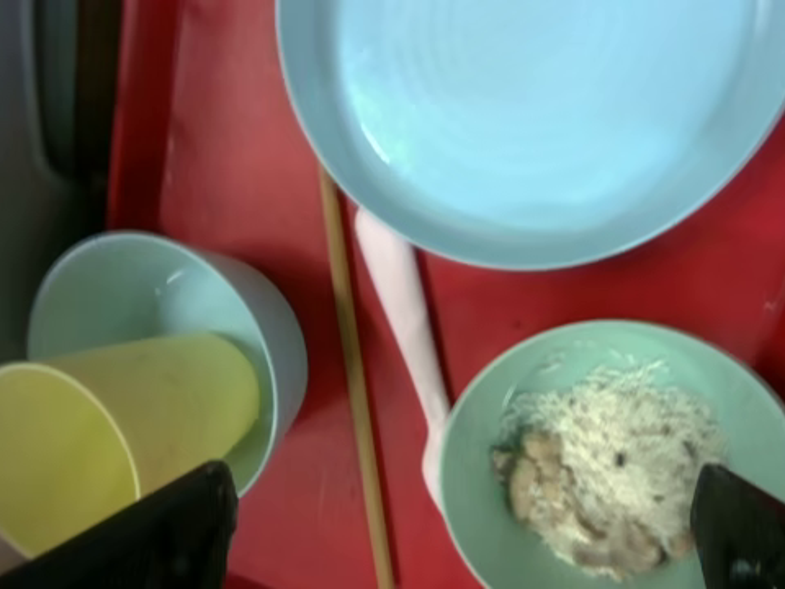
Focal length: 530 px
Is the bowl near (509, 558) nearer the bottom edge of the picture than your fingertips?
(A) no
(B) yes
B
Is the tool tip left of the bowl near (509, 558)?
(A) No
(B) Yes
B
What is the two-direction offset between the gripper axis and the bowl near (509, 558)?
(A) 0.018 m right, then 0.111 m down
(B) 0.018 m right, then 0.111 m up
A
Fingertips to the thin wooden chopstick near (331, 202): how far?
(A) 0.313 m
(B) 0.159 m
B
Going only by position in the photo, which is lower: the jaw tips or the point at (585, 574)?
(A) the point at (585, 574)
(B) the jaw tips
A
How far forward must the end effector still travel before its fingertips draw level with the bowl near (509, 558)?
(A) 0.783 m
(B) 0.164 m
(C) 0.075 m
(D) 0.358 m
C
